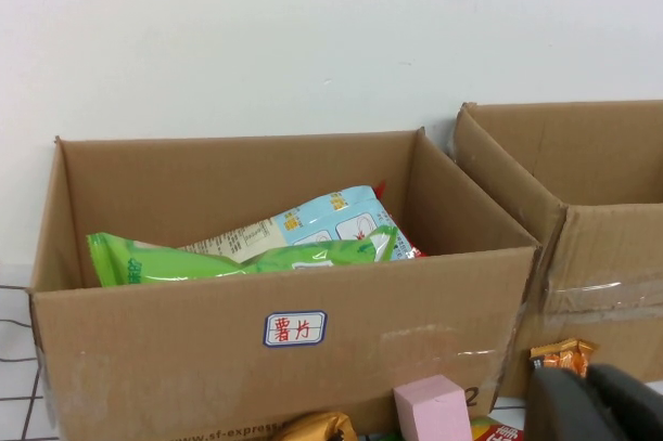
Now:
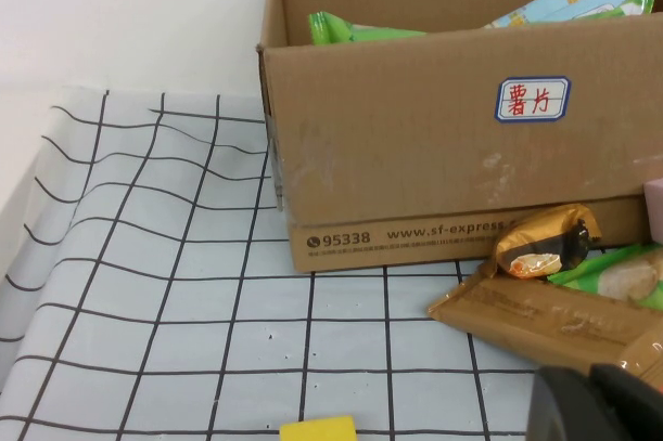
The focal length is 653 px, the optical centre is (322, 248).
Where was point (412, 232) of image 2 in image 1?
[191, 439]
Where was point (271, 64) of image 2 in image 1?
[42, 307]
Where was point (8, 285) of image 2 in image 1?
out of view
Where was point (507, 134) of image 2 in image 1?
[274, 356]
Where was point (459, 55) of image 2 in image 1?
[228, 297]
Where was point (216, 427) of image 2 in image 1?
out of view
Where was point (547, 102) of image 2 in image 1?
[308, 330]
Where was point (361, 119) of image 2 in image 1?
[136, 350]
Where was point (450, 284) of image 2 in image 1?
out of view
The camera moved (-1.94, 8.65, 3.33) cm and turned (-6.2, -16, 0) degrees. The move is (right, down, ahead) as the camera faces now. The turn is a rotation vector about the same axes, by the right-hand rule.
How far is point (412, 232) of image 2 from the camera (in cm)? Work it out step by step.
Match in image 1: (191, 439)
Lens distortion: small
Corrected for the turn = (191, 439) rotated by (6.2, 16, 0) degrees = (376, 362)
Disparity in y = 362 - 232 = 130 px
Pixels from centre = 362 - 248 = 114 px
Depth = (focal length × move down - pixels from centre × move ahead) / disparity = (653 × 8.65 - 114 × 3.33) / 130 = (5648.45 - 379.62) / 130 = 5268.83 / 130 = 40.5 cm
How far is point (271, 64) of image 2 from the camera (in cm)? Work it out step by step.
Match in image 1: (42, 307)
Lens distortion: small
Corrected for the turn = (42, 307) rotated by (6.2, 16, 0) degrees = (240, 234)
Disparity in y = 234 - 64 = 170 px
Pixels from centre = 234 - 248 = -14 px
Depth = (focal length × move down - pixels from centre × move ahead) / disparity = (653 × 8.65 - (-14) × 3.33) / 170 = (5648.45 - (-46.62)) / 170 = 5695.07 / 170 = 33.5 cm
